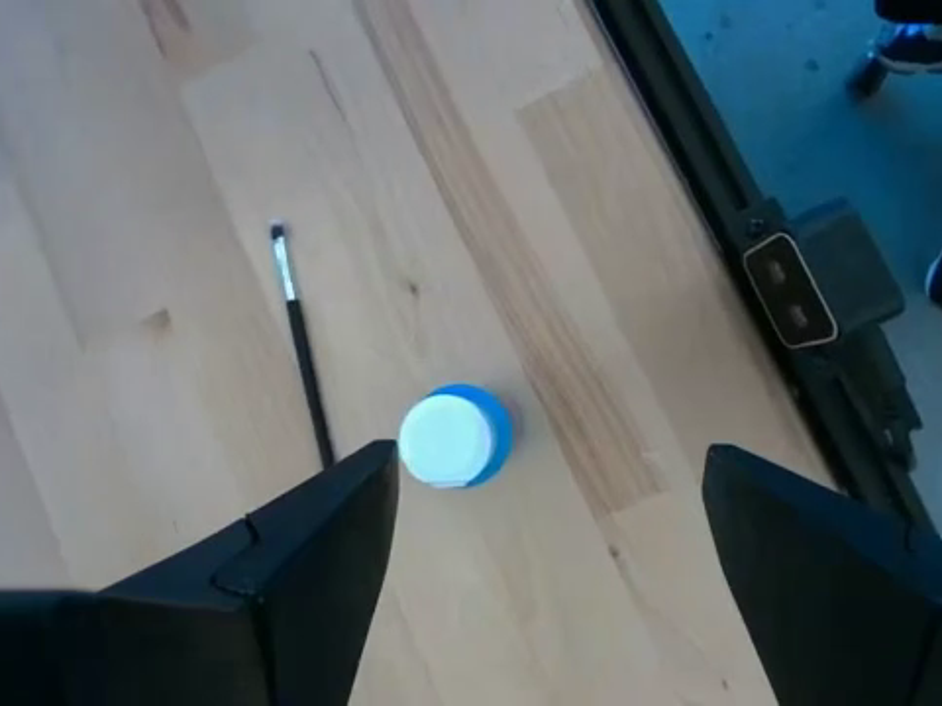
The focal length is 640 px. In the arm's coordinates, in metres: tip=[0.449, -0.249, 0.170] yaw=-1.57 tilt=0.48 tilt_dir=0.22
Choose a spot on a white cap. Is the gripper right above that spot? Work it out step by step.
White cap: at (448, 430)
Spot straight below the gripper: (558, 449)
Offset right in the picture ≈ -0.030 m
Offset up in the picture ≈ 0.008 m
Picture right, in the arm's axes = (cos(yaw), sin(yaw)) = (cos(-1.57), sin(-1.57)) = (0.001, -1.000)
Picture up, in the arm's axes = (-sin(yaw), cos(yaw)) = (1.000, 0.001)
Move = offset right · picture right + offset up · picture up = -0.030 · (0.001, -1.000) + 0.008 · (1.000, 0.001) = (0.008, 0.030) m
Goal = tip + move = (0.449, -0.249) + (0.008, 0.030) = (0.457, -0.219) m
Length of the move = √(0.008² + 0.030²) = 0.031 m
Lined up (within 0.02 m)? 0.031 ≥ 0.02, so no
